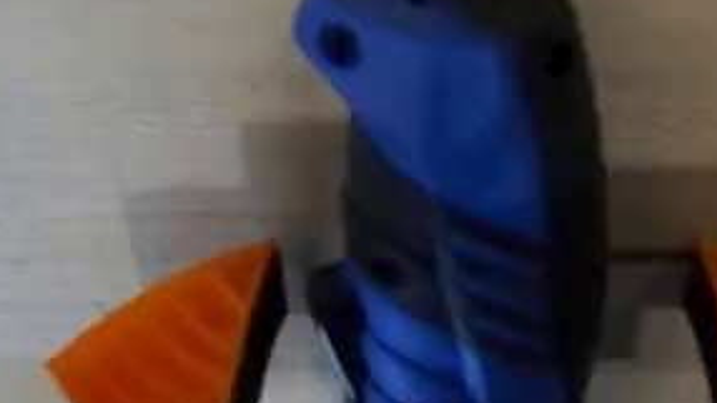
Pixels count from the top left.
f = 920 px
Has the point at (229, 161) got more than 11 centimeters of space between it and the camera?

Yes

The point at (507, 239) — depth in centimetres? A rough figure will do.

17 centimeters

How far does the camera sit from the point at (640, 359) in centimetres? A rough figure will do.

21 centimeters

How far away does the point at (94, 198) sit from the point where this was shot in centimetres? A rough figure will do.

20 centimeters

distance from camera to the point at (638, 171) in centimetres? A rough figure will do.

18 centimeters

Quick check: how far is the point at (94, 198) from the point at (8, 209) in centimetres? A rough figure will do.

2 centimeters

How far away does the point at (8, 209) sit from the point where this was shot in centimetres? A rough figure will do.

20 centimeters

